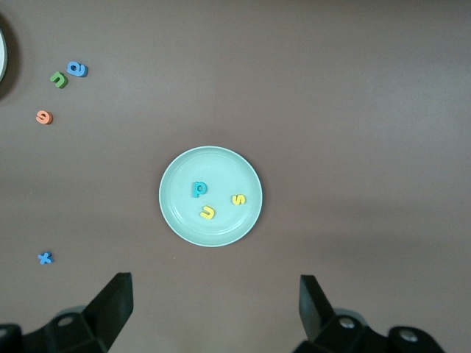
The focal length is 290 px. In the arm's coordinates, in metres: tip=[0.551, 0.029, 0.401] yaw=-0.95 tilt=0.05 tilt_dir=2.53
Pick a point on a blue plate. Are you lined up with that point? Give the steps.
Blue plate: at (228, 176)
Where the gripper would land: (240, 181)
Offset right in the image ≈ -0.022 m
Offset up in the image ≈ 0.010 m
Image right, in the arm's axes = (cos(yaw), sin(yaw)) = (cos(-0.95), sin(-0.95)) = (0.582, -0.813)
Image up, in the arm's axes = (-sin(yaw), cos(yaw)) = (0.813, 0.582)
Move = offset right × image right + offset up × image up = -0.022 × (0.582, -0.813) + 0.010 × (0.813, 0.582) = (-0.005, 0.024) m
Goal = tip + move = (0.551, 0.029) + (-0.005, 0.024) = (0.546, 0.053) m
Distance to move = √((-0.005)² + 0.024²) = 0.025 m
Lined up (within 0.02 m)? 0.025 ≥ 0.02, so no
